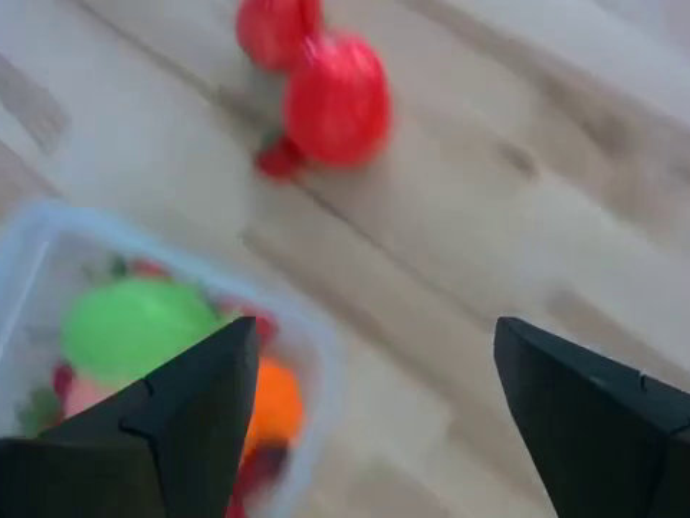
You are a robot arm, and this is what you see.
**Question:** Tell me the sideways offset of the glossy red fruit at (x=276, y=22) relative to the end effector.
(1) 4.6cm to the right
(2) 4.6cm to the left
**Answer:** 2

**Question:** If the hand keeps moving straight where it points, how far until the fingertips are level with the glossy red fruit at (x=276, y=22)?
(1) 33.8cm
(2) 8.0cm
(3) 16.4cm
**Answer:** 3

